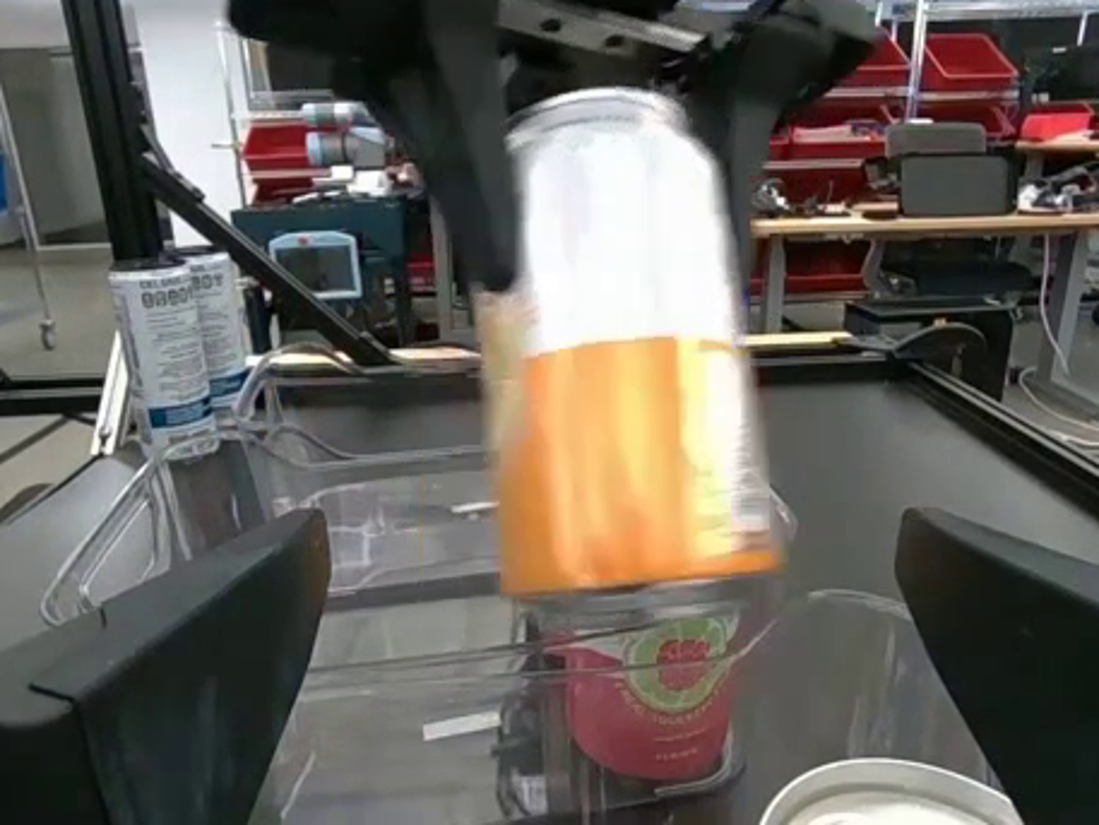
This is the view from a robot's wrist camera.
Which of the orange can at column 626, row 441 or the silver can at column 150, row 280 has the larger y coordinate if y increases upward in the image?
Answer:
the silver can
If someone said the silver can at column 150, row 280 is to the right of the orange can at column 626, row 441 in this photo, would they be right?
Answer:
no
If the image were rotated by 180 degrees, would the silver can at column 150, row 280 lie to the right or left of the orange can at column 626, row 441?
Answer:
right
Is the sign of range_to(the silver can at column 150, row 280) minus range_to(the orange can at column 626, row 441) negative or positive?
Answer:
positive
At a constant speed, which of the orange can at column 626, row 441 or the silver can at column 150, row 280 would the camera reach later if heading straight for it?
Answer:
the silver can
